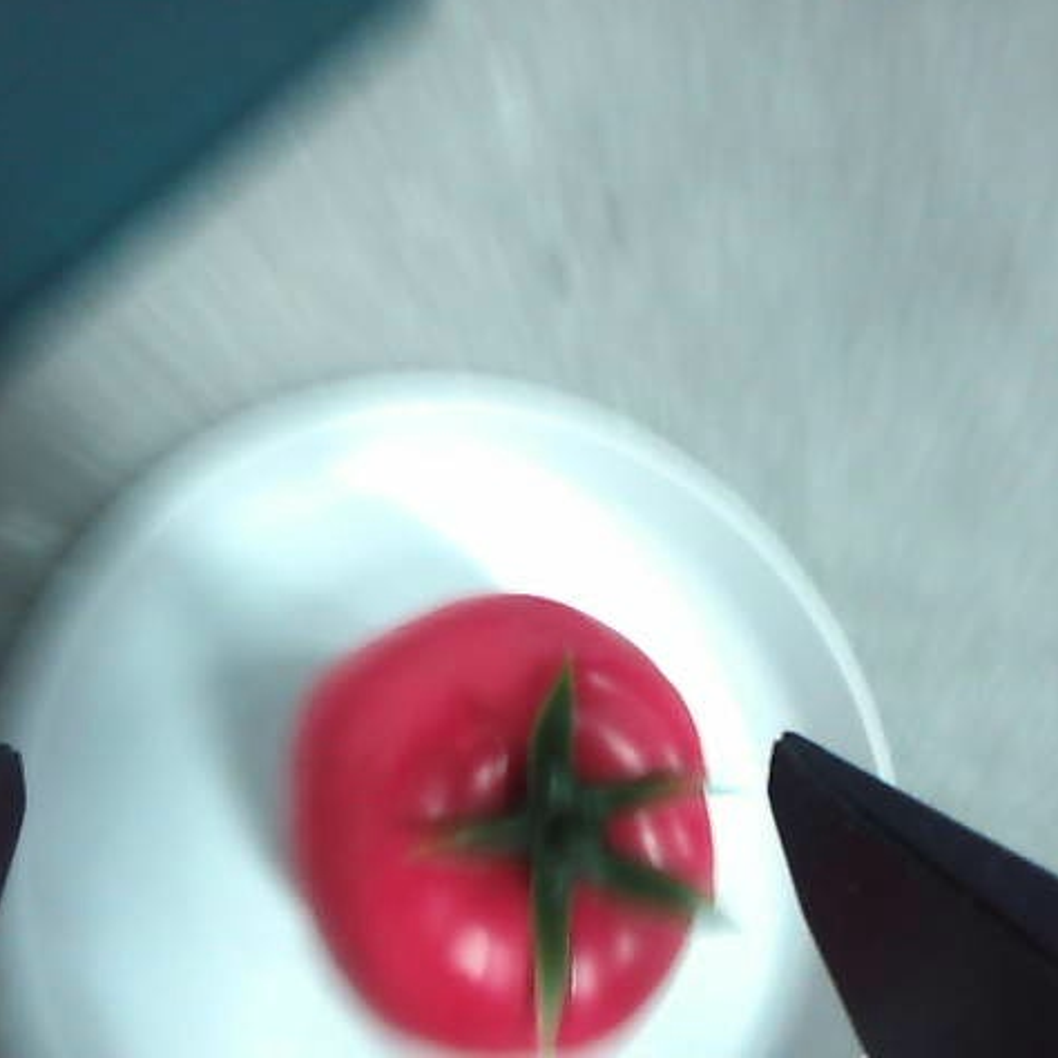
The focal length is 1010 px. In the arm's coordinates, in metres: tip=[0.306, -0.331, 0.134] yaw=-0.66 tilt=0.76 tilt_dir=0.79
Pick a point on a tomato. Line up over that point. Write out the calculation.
Tomato: pixel (501, 911)
Where the gripper would land: (382, 806)
Error right in the picture ≈ 0.018 m
Error up in the picture ≈ -0.015 m
Picture right, in the arm's axes = (cos(yaw), sin(yaw)) = (cos(-0.66), sin(-0.66)) = (0.790, -0.613)
Picture up, in the arm's axes = (-sin(yaw), cos(yaw)) = (0.613, 0.790)
Move = error right × picture right + error up × picture up = 0.018 × (0.790, -0.613) + (-0.015) × (0.613, 0.790) = (0.005, -0.023) m
New position = tip + move = (0.306, -0.331) + (0.005, -0.023) = (0.311, -0.354) m
Distance to move = √(0.005² + (-0.023)²) = 0.024 m
Lined up to begin with (within 0.02 m)? 0.024 ≥ 0.02, so no
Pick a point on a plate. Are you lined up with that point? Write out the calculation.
Plate: pixel (356, 505)
Where the gripper would land: (382, 806)
Error right in the picture ≈ -0.001 m
Error up in the picture ≈ 0.075 m
Picture right, in the arm's axes = (cos(yaw), sin(yaw)) = (cos(-0.66), sin(-0.66)) = (0.790, -0.613)
Picture up, in the arm's axes = (-sin(yaw), cos(yaw)) = (0.613, 0.790)
Move = error right × picture right + error up × picture up = -0.001 × (0.790, -0.613) + 0.075 × (0.613, 0.790) = (0.045, 0.060) m
New position = tip + move = (0.306, -0.331) + (0.045, 0.060) = (0.351, -0.271) m
Distance to move = √(0.045² + 0.060²) = 0.075 m
Lined up (within 0.02 m)? 0.075 ≥ 0.02, so no
